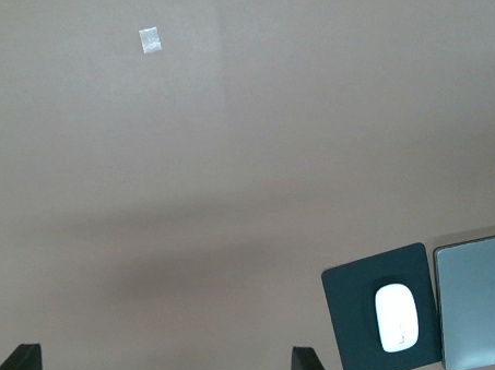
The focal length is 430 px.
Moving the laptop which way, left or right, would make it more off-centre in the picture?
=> right
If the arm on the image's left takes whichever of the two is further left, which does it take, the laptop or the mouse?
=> the mouse
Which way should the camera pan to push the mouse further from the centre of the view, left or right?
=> left
